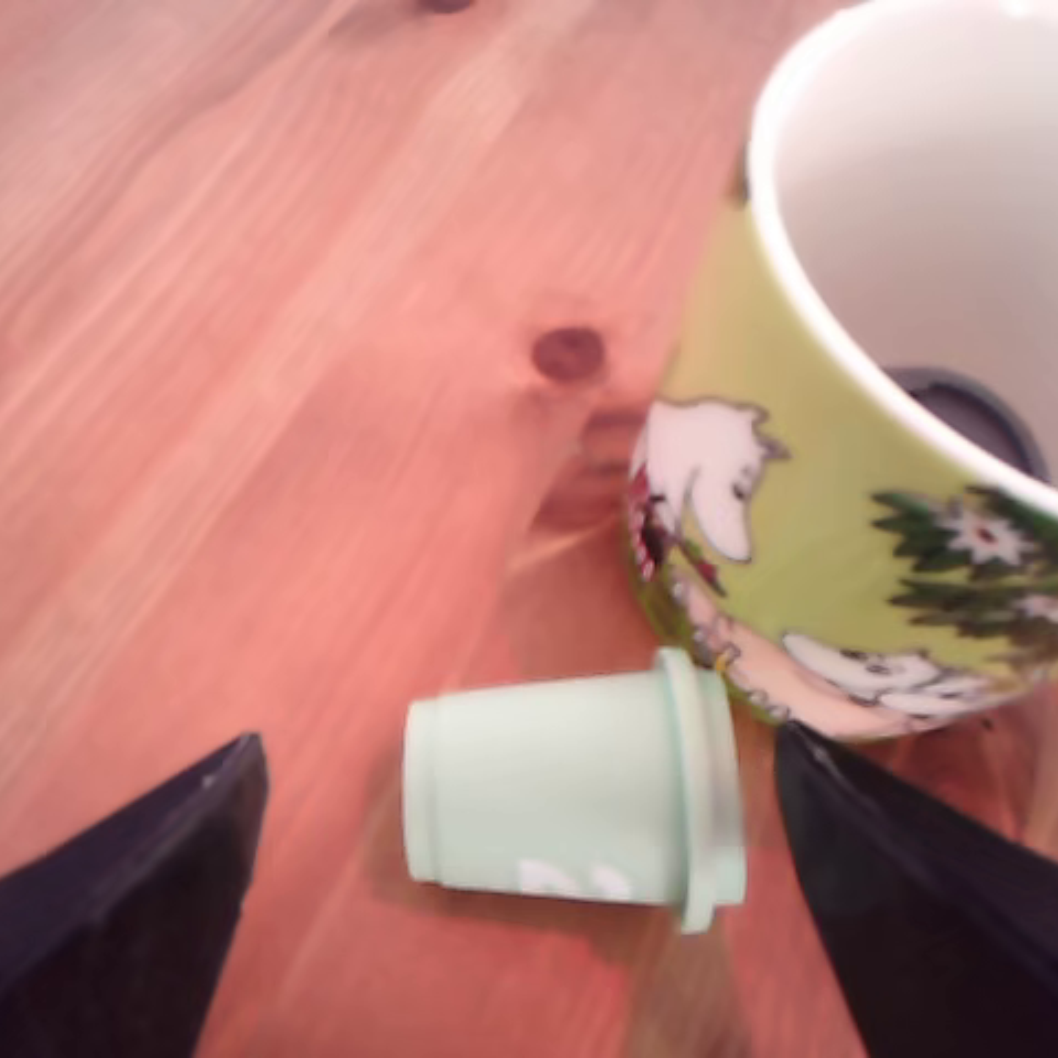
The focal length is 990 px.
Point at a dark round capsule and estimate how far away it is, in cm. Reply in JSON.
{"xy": [973, 413], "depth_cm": 13.2}
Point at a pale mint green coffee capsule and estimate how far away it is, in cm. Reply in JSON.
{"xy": [571, 790], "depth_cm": 12.5}
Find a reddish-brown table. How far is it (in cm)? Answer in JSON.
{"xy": [159, 395], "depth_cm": 17.5}
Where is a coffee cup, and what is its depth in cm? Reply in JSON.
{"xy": [867, 552], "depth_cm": 10.9}
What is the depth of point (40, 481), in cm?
16.4
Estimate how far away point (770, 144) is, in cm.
10.8
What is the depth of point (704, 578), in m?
0.141
